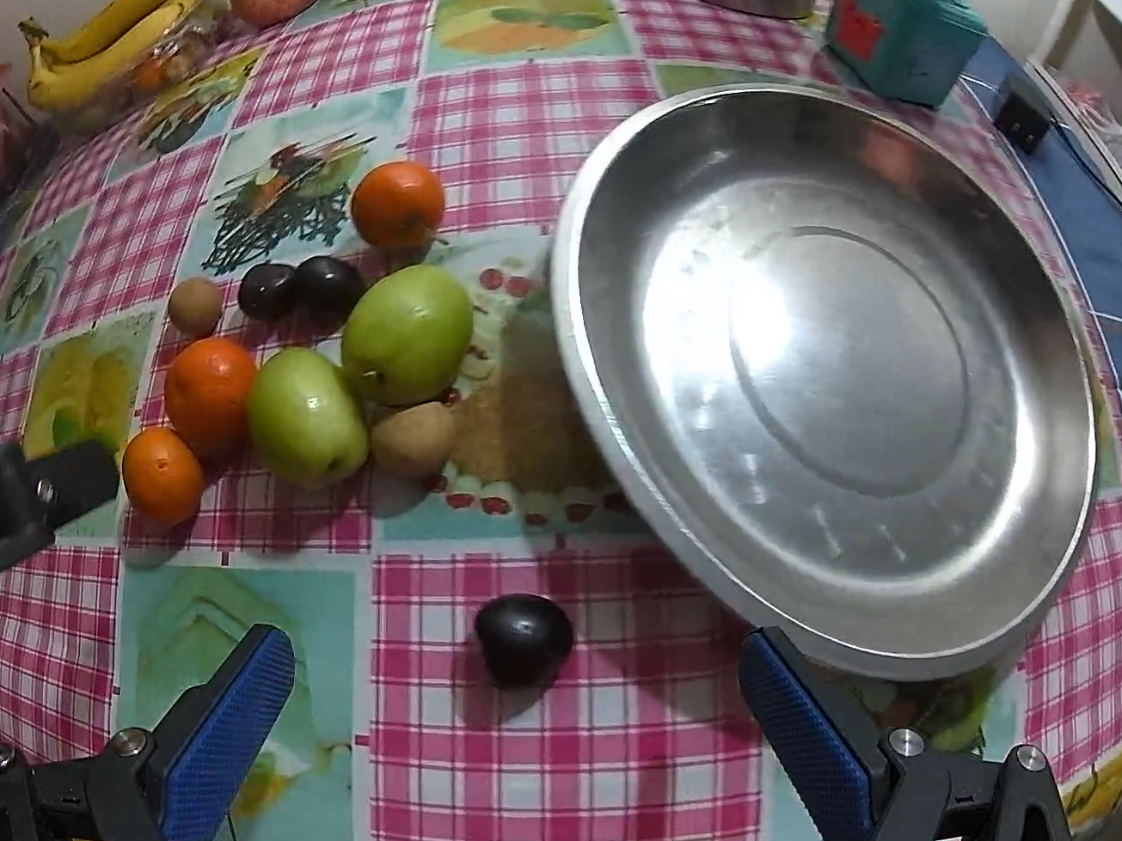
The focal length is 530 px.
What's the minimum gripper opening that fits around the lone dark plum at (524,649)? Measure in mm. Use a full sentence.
The estimated width of the lone dark plum at (524,649) is 27 mm.
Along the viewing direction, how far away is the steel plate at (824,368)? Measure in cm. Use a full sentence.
Measured from the camera, the steel plate at (824,368) is 16.5 cm away.
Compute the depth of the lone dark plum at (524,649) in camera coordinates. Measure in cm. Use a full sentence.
The range from the camera to the lone dark plum at (524,649) is 13.7 cm.
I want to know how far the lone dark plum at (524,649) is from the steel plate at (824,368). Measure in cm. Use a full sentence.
distance from the lone dark plum at (524,649) to the steel plate at (824,368) is roughly 14.3 cm
